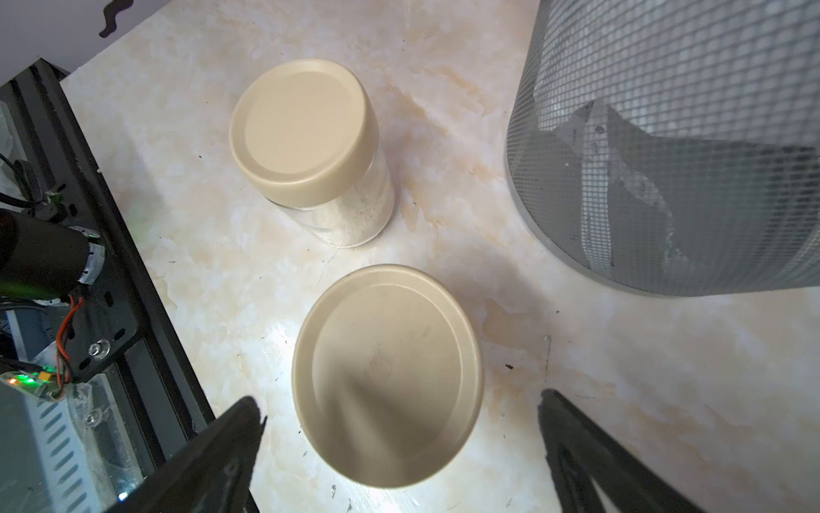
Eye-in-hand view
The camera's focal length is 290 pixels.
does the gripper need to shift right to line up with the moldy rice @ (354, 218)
No
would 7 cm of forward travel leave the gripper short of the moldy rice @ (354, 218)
Yes
